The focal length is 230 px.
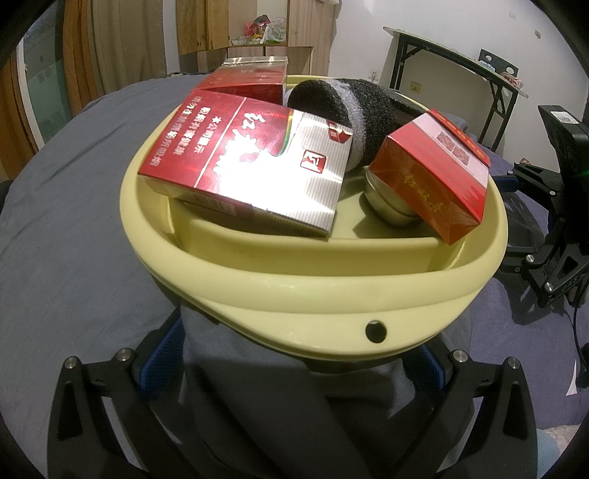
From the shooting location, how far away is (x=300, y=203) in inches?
3.07

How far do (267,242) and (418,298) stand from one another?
2.13 inches

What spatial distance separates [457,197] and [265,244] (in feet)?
0.25

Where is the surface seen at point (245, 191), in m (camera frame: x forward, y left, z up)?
(0.077, 0.018, 0.020)

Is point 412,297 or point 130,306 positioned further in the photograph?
point 130,306

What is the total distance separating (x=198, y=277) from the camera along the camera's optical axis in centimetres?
6.4

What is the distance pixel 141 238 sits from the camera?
71 millimetres

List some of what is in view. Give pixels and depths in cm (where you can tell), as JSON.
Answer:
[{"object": "pale yellow basin", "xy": [295, 287], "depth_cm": 6.1}, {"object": "metal tin", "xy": [387, 206]}, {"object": "smaller red box", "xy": [431, 173], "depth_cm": 7.5}, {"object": "grey cloth", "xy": [258, 405]}, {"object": "folding table", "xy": [453, 63]}]

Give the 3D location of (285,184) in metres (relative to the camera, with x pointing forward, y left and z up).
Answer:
(0.079, 0.004, 0.023)

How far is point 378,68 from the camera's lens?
1.44 metres

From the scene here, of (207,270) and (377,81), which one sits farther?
(377,81)

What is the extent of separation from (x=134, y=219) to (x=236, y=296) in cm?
5.6

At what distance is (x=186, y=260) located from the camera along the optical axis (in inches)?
2.58

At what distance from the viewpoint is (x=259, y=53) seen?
3.923 ft

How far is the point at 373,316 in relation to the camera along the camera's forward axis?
6.0 cm

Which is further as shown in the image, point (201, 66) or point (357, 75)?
point (357, 75)

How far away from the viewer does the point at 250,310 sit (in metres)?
0.06

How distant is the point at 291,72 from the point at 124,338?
6.079 ft
